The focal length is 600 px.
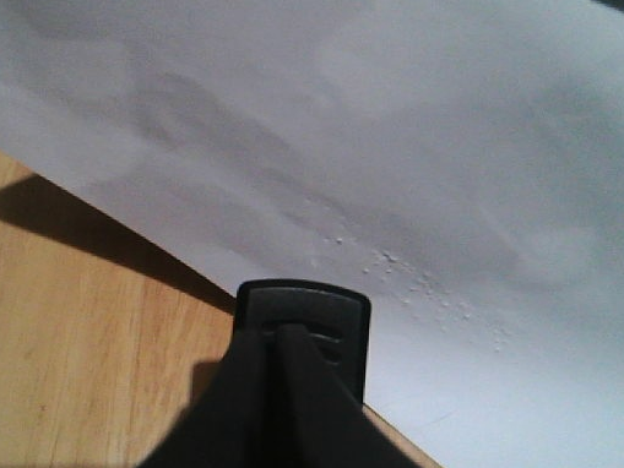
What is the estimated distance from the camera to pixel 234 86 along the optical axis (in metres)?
0.20

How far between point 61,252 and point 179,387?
6.6cm

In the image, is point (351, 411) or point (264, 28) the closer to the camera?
point (351, 411)

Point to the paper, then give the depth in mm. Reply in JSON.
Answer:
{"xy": [381, 110], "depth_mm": 206}

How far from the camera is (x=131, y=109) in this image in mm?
201

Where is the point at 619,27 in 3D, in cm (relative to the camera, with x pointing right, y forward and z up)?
(9.9, 20.3, 6.7)

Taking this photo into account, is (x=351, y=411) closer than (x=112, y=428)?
Yes

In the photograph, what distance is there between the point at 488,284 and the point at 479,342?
0.02m

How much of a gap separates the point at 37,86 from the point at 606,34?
7.26 inches

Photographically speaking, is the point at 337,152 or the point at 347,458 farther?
the point at 337,152

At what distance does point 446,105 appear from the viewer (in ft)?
0.68

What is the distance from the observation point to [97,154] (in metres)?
0.21

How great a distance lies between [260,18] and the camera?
0.19 metres

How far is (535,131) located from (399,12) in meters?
0.06

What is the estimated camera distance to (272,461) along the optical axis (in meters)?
0.11

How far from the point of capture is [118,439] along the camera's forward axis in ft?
0.64

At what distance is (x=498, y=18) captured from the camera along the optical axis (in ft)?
0.64

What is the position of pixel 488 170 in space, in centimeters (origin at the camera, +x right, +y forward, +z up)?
(6.0, 21.3, 2.2)
